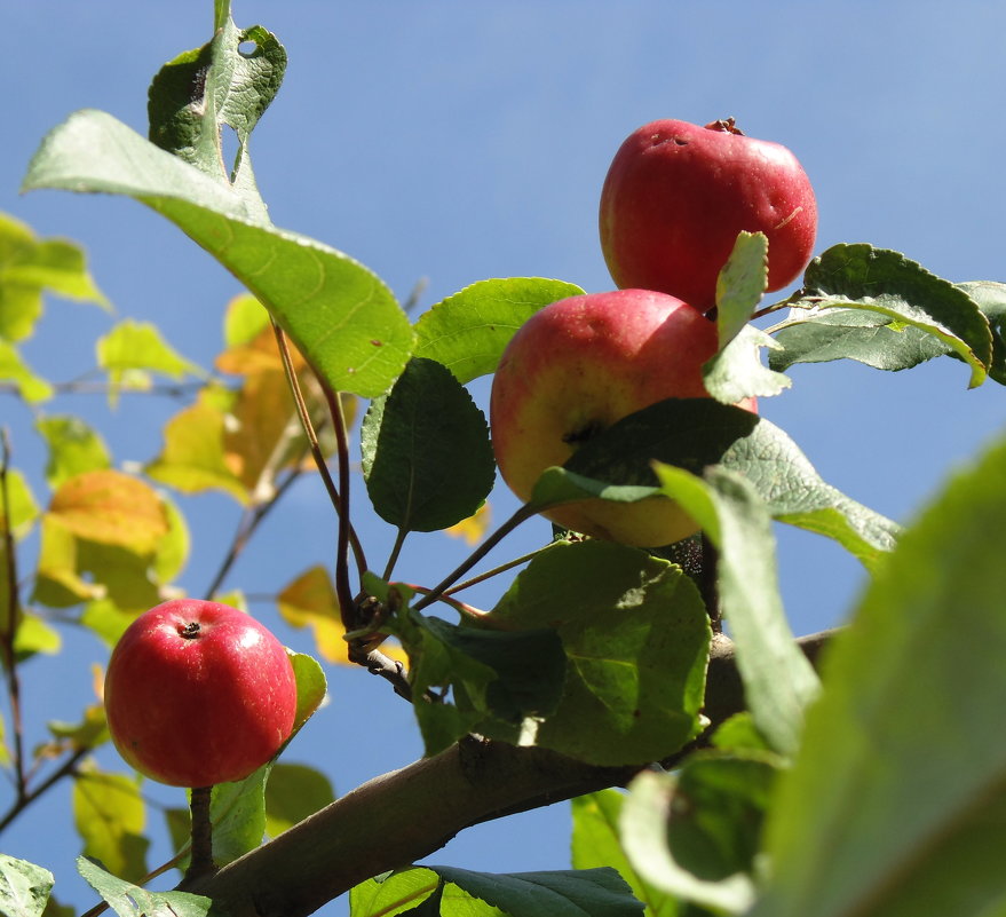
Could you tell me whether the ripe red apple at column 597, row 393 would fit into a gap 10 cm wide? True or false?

true

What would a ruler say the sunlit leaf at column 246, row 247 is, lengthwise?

around 8.6 cm

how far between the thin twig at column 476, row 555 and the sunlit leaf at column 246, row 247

around 8.8 cm

